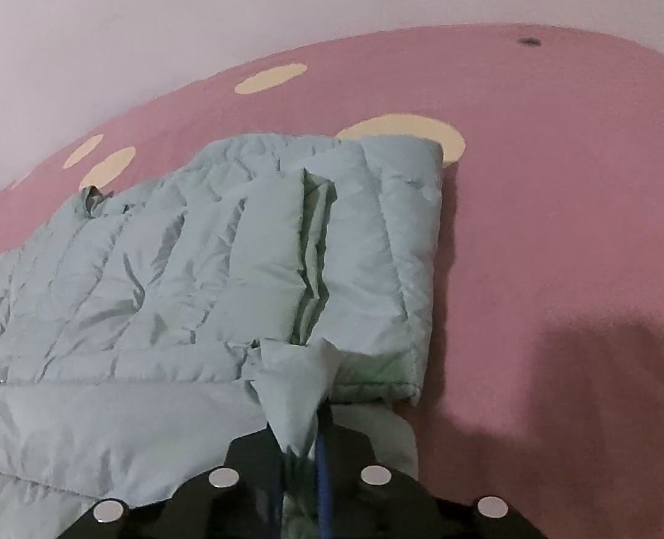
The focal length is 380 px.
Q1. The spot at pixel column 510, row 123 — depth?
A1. Approx. 28.2 cm

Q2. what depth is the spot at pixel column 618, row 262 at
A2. Approx. 16.8 cm

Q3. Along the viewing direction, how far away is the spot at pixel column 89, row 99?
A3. Approx. 68.0 cm

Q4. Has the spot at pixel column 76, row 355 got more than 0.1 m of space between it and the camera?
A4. Yep

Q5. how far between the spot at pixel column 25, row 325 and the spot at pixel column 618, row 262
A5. Approx. 39.7 cm

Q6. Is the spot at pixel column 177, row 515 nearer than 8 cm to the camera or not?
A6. Yep

